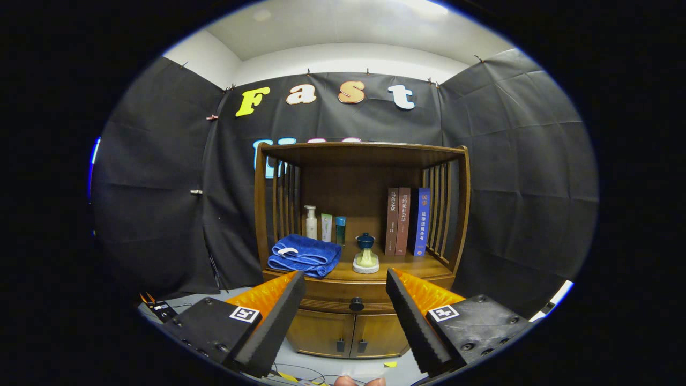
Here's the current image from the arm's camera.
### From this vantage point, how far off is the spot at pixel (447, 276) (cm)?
38.3

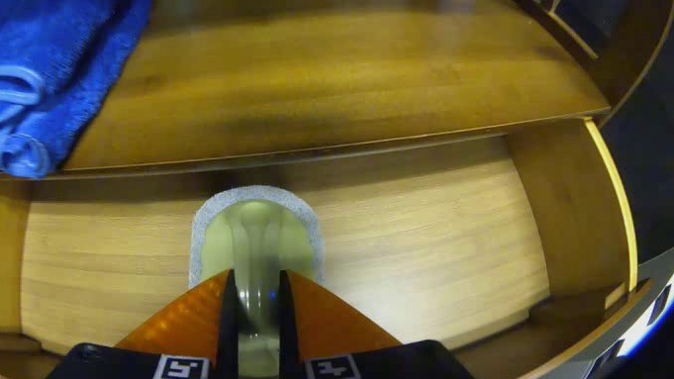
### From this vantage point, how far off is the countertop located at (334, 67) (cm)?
17.0

